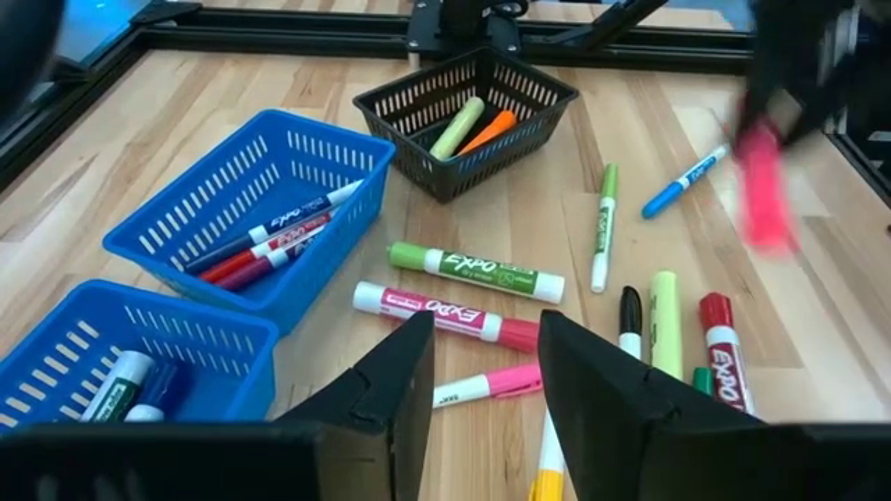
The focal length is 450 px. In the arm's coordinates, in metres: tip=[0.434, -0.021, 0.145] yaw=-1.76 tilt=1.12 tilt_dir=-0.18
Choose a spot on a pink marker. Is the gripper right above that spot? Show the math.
Pink marker: pixel (765, 195)
Where the gripper would land: below the picture
Gap right in the picture ≈ 0.138 m
Gap up in the picture ≈ 0.104 m
Picture right, in the arm's axes = (cos(yaw), sin(yaw)) = (cos(-1.76), sin(-1.76)) = (-0.188, -0.982)
Picture up, in the arm's axes = (-sin(yaw), cos(yaw)) = (0.982, -0.188)
Move = gap right × picture right + gap up × picture up = 0.138 × (-0.188, -0.982) + 0.104 × (0.982, -0.188) = (0.076, -0.155) m
Target = tip + move = (0.434, -0.021) + (0.076, -0.155) = (0.510, -0.176) m
Length of the move = √(0.076² + (-0.155)²) = 0.173 m
Lined up (within 0.02 m)? 0.173 ≥ 0.02, so no
